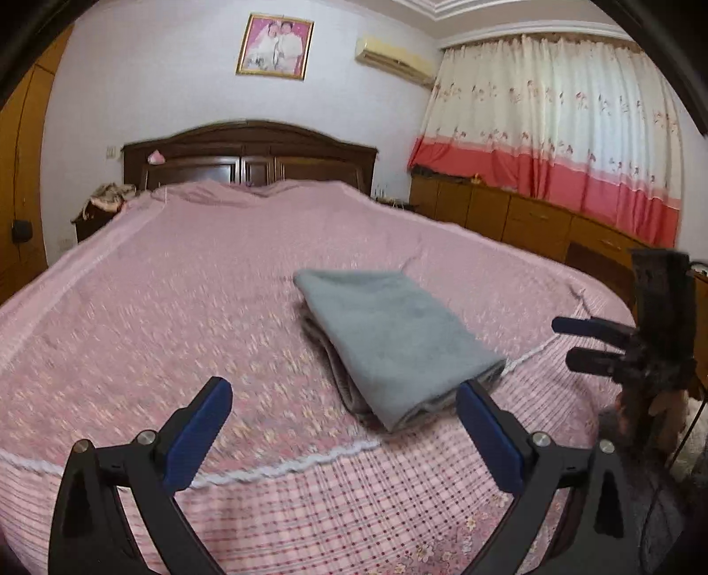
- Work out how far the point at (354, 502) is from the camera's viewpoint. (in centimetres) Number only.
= 12.9
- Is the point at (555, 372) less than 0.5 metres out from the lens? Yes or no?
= yes
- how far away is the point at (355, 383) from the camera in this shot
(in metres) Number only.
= 0.205
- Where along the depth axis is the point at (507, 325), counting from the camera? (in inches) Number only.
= 13.6
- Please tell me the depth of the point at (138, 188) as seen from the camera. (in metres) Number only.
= 1.406
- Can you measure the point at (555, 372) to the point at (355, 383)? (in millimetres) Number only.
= 255
